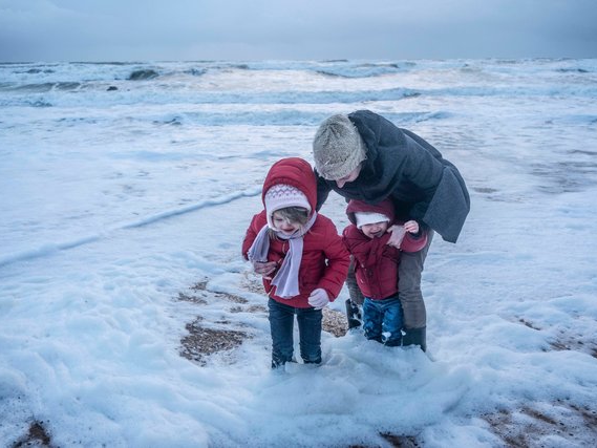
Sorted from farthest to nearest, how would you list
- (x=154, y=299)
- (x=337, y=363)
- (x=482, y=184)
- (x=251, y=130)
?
1. (x=251, y=130)
2. (x=482, y=184)
3. (x=154, y=299)
4. (x=337, y=363)

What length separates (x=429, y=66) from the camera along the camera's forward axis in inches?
1454

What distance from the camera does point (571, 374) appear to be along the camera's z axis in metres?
2.67

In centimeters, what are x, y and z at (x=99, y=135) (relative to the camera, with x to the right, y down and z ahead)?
(-542, -240, 1169)

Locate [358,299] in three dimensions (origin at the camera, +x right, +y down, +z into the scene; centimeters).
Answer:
(42, 53, 303)

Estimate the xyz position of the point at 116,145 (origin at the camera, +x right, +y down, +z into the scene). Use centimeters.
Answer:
(-436, -189, 1032)

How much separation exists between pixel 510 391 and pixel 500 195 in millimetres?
4399

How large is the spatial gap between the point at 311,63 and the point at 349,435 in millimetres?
45385

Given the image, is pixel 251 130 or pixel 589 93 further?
pixel 589 93

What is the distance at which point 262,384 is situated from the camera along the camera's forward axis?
2601 millimetres

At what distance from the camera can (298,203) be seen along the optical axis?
2.20m

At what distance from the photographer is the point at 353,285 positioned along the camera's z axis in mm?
3020

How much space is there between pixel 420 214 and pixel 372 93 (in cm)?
2042

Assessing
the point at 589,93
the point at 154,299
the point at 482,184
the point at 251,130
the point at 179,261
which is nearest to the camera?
the point at 154,299

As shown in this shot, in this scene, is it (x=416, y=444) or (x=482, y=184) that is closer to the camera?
(x=416, y=444)

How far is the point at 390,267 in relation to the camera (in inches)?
103

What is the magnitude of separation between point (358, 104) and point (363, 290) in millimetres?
18413

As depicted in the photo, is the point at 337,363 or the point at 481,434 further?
the point at 337,363

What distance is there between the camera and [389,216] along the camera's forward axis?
2548mm

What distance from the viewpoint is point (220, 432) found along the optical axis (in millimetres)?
2255

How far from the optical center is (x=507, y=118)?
1399 cm

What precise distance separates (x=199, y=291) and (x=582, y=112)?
50.6 ft

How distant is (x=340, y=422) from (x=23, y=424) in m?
1.67
